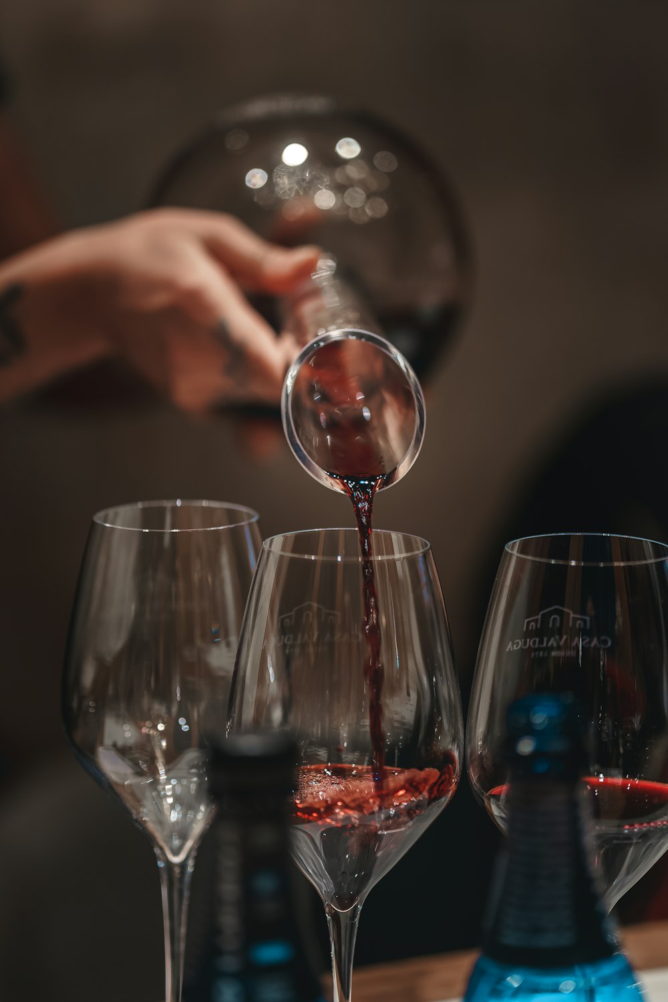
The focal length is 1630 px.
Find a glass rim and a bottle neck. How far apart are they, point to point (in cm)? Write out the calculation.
Glass rim: pixel (174, 504), depth ≈ 79.0 cm
Bottle neck: pixel (547, 882), depth ≈ 52.5 cm
Gap across the image ≈ 18.9 cm
Depth gap = 79.0 − 52.5 = 26.5 cm
Straight-line distance = √(gap across the image² + depth gap²) = √(18.9² + 26.5²) = 32.5 cm
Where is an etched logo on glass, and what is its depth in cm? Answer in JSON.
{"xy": [559, 634], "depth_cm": 68.4}
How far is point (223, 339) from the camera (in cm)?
104.7
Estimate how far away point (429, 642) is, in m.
0.688
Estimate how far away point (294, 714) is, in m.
0.672
